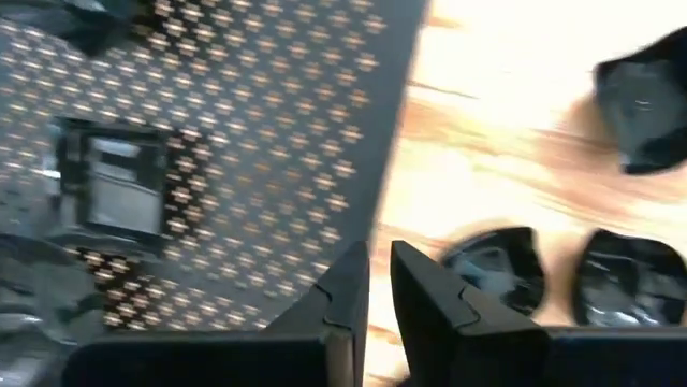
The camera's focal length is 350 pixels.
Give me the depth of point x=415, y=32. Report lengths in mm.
150 mm

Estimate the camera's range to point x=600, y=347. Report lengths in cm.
3.6 cm

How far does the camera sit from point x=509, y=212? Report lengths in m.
0.297 m

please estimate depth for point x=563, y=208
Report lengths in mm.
289 mm

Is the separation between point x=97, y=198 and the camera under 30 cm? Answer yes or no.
yes

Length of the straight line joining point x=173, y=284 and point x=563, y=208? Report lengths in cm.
29.3 cm

